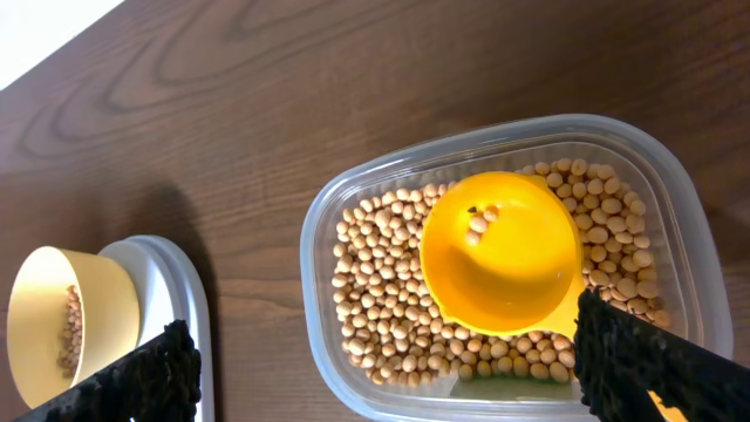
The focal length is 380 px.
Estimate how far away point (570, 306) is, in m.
0.140
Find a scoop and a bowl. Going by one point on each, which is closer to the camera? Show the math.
Scoop: at (506, 285), depth ≈ 17.1 cm
Bowl: at (55, 269), depth ≈ 29.5 cm
Depths: 17.1 < 29.5
Closer to the camera: scoop
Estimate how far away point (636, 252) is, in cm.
14.7
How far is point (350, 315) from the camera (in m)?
0.188
